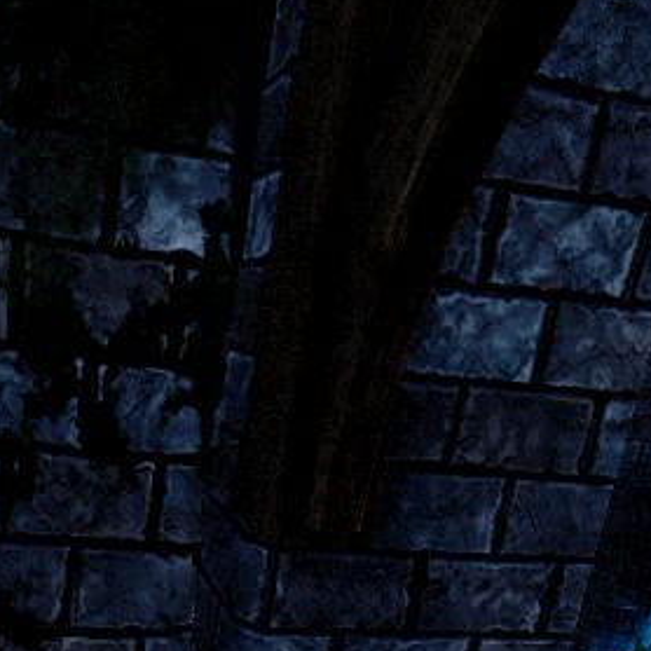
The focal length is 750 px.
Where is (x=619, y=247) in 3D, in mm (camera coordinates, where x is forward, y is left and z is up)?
(1739, -563, 126)

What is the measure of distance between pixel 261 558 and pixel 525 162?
3.00ft

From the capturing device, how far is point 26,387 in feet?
4.22

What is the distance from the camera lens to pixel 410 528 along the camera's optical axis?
161cm

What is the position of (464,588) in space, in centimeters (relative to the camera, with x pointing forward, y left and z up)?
(167, -30, -59)

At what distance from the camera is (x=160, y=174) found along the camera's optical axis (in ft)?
4.49

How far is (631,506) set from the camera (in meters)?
6.11

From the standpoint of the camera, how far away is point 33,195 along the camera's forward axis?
1285 mm

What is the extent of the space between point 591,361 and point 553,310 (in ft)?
0.49

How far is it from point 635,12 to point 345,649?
4.41 ft

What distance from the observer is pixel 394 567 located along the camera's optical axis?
5.24 ft

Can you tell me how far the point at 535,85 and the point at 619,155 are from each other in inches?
9.1

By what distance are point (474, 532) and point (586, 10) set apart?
39.6 inches

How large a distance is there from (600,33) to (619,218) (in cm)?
34

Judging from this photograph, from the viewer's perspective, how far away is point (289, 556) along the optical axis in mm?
1503

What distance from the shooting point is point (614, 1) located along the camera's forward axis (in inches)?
66.4

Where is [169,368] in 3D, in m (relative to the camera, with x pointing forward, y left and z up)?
(1.39, 0.29, -0.08)

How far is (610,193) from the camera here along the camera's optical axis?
1.72m
